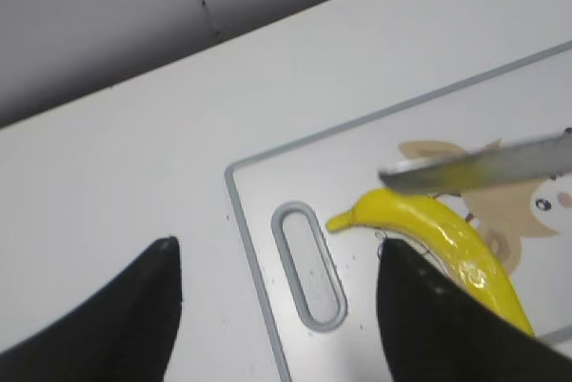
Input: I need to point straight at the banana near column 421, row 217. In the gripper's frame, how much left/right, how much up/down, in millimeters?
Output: right by 118 millimeters, down by 113 millimeters
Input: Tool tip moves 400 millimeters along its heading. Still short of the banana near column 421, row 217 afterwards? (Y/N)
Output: N
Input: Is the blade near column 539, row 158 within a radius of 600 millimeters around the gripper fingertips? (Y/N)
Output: Y
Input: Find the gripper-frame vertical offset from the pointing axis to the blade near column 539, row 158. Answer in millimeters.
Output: down by 82 millimeters
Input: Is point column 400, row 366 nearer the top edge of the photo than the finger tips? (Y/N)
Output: N
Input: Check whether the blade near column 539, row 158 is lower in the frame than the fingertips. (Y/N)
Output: N
